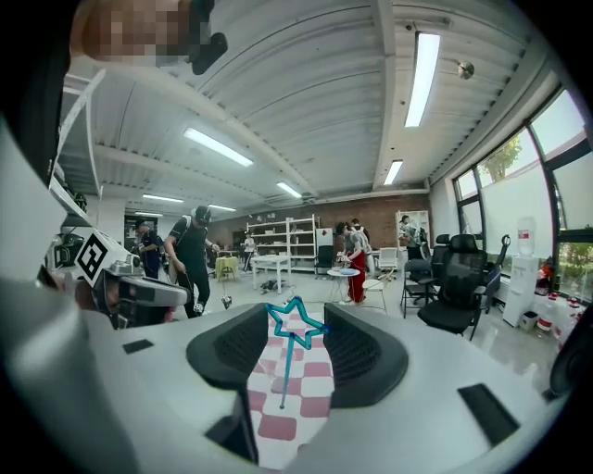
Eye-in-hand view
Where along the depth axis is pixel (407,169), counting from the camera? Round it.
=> approx. 2.9 m
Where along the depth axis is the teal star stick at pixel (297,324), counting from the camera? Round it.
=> approx. 0.6 m
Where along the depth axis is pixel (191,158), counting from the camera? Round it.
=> approx. 2.3 m
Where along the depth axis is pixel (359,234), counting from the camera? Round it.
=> approx. 2.3 m
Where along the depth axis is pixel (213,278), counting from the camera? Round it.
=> approx. 4.3 m
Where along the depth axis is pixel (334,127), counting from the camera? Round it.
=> approx. 1.8 m
